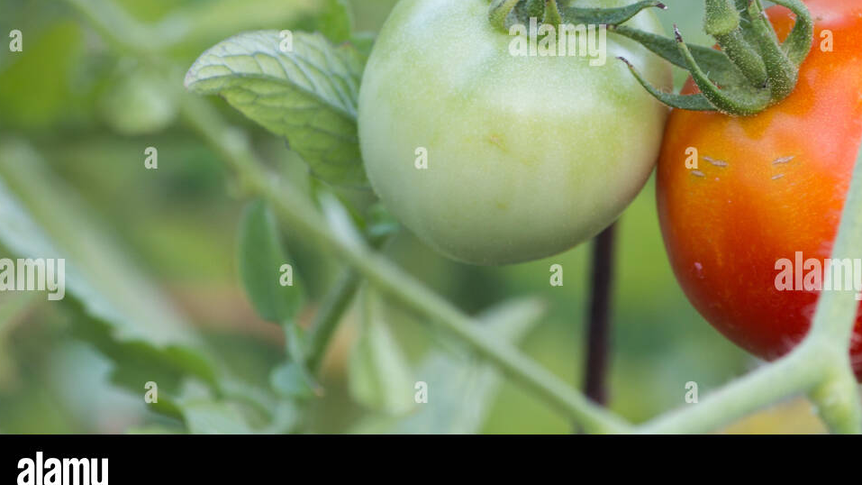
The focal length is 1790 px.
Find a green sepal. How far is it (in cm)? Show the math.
Pixel: (675, 57)
Opposite edges: (614, 28), (743, 78)
Size in the image = sqrt((743 - 614)^2 + (78 - 28)^2) = 138 px
Physical size: about 2.2 cm
Distance from the camera = focal length * physical size / size in the image = 1790 * 2.2 / 138 = 28.5 cm
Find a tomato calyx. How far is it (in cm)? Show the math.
Pixel: (741, 48)
Opposite edges: (650, 93), (807, 13)
Size in the image = sqrt((807 - 650)^2 + (93 - 13)^2) = 176 px
Physical size: about 2.8 cm
Distance from the camera = focal length * physical size / size in the image = 1790 * 2.8 / 176 = 28.5 cm
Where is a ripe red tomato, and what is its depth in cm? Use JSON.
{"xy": [808, 184], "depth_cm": 28.3}
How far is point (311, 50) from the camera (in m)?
0.301
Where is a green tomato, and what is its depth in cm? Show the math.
Pixel: (506, 122)
Opposite edges: (361, 92), (658, 150)
Size in the image = sqrt((658 - 361)^2 + (150 - 92)^2) = 303 px
Physical size: about 4.7 cm
Distance from the camera = focal length * physical size / size in the image = 1790 * 4.7 / 303 = 27.8 cm
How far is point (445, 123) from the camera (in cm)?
27.4
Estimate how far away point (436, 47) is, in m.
0.278
